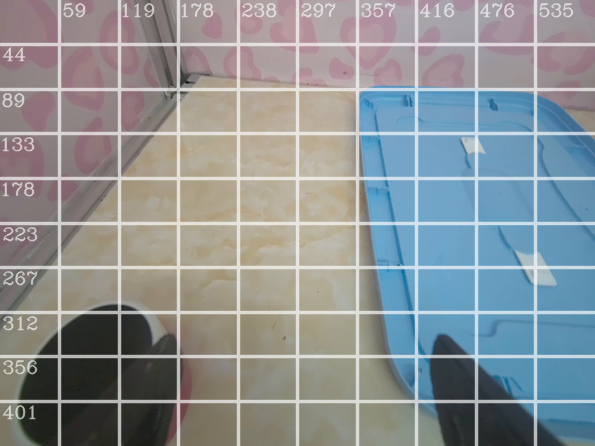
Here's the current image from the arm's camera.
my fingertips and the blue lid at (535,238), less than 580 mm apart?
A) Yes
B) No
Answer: A) Yes
